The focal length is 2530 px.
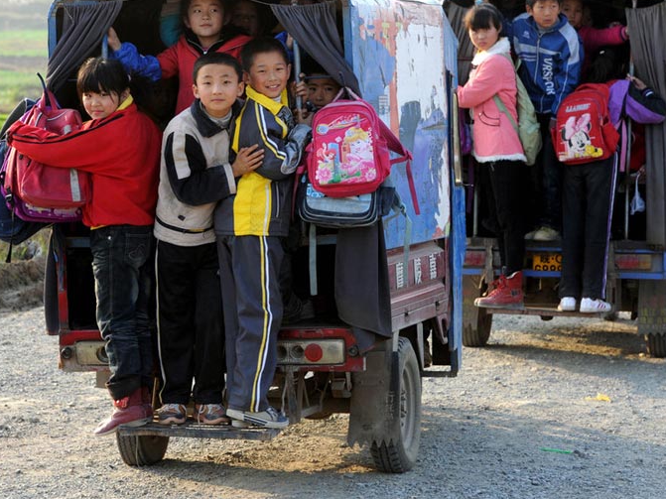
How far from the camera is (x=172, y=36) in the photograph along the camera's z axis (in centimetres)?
1374

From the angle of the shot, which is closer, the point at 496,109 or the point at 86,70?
the point at 86,70

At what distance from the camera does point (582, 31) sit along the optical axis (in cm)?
1978

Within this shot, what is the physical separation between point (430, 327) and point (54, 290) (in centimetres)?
262

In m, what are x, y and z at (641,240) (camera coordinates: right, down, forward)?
(2.36, -0.07, 19.42)

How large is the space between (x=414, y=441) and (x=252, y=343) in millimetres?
1929

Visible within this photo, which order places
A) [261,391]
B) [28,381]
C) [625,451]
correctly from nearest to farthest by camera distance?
[261,391] → [625,451] → [28,381]

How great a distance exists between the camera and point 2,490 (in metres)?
12.1

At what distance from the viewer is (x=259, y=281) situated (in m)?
11.7

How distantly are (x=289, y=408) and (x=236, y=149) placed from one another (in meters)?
1.28

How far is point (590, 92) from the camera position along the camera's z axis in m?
18.7

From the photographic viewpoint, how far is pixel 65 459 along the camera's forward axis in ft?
43.9

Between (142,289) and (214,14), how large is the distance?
1.59 meters

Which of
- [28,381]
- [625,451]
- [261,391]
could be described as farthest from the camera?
[28,381]

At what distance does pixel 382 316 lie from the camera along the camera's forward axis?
1186 centimetres

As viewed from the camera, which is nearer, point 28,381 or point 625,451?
point 625,451

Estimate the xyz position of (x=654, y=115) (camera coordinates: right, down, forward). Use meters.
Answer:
(2.35, -0.98, 18.52)

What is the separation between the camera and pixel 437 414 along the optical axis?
52.3 ft

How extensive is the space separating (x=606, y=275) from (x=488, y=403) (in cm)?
282

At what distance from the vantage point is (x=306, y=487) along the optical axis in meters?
12.3

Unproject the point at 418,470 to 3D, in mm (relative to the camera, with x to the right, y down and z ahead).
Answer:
(443, 1148, 13160)

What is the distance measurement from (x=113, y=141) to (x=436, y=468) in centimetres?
266
